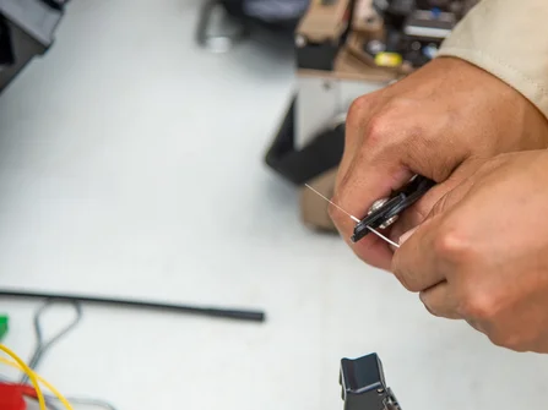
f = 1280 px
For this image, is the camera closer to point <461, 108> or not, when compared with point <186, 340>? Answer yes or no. Yes.
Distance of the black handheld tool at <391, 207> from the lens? In this image, the depth of the black handheld tool at <391, 207> is roughly 0.680 m.
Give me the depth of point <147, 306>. The photo places point <147, 306> at a depth of 0.825 m.
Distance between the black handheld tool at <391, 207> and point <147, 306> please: Straight-line distance, the black handheld tool at <391, 207> to point <147, 306>: 0.220 m.
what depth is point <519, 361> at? The distance between the camera and point <519, 361> comes out to 0.802 m.
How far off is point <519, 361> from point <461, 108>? Measured in 3D, the distance from point <461, 108> to point <519, 361> is 0.189 m.
